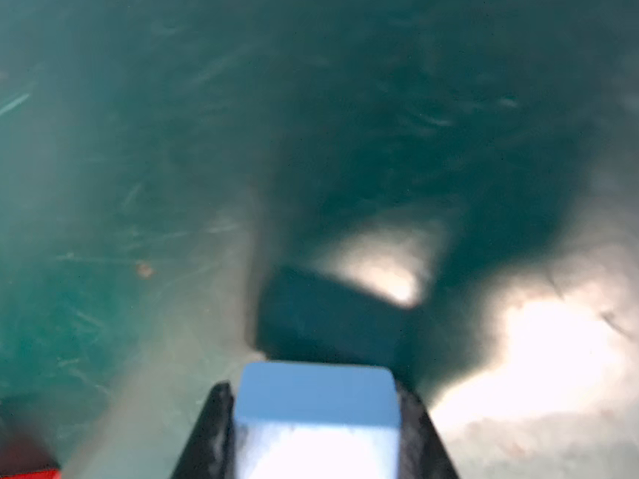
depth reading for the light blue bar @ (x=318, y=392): 92 mm
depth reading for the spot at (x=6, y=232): 105 mm
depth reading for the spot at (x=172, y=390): 116 mm
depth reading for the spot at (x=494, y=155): 78 mm
